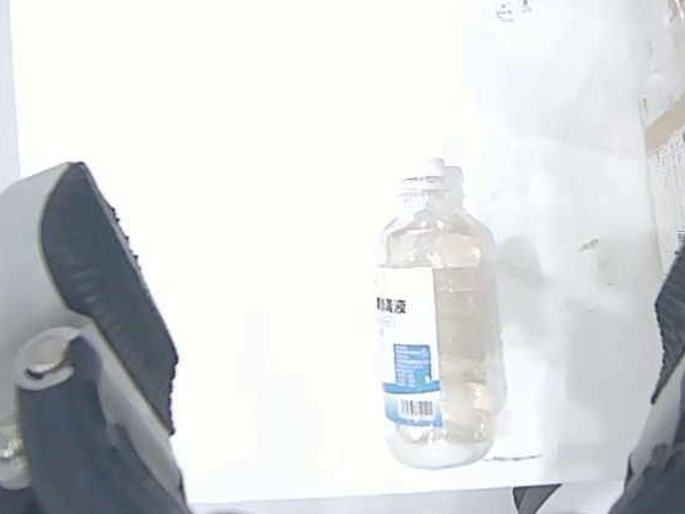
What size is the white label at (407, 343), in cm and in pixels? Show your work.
Real size ~ 6.9 cm
Edges: (403, 267), (412, 425)
Size in pixels = sqrt((412 - 403)**2 + (425 - 267)**2) = 158 px
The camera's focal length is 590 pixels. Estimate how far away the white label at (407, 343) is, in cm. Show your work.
Distance from the camera = focal length * real size / size in pixels = 590 * 6.9 / 158 = 25.8 cm
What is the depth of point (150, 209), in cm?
44.8
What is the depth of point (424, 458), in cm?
25.7
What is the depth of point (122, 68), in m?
0.462
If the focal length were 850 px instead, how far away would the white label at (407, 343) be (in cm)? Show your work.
Distance from the camera = focal length * real size / size in pixels = 850 * 6.9 / 158 = 37.1 cm
